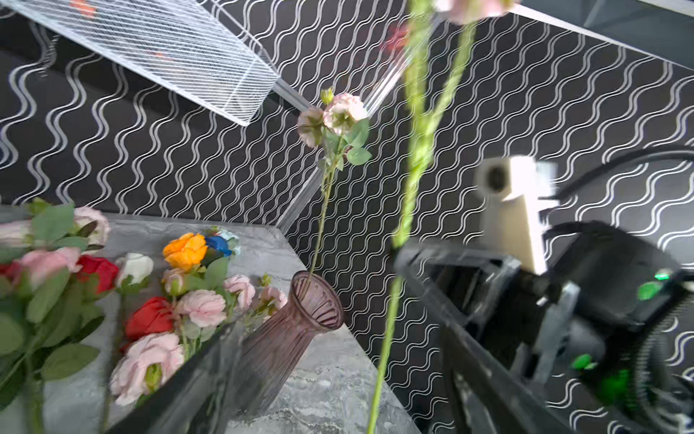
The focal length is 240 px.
### Which side of the vase is the pale pink bloom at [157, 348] on, left or right?
Left

### If the camera image were flipped horizontally, on which side of the pale pink bloom would the vase appear, left or right?
Left

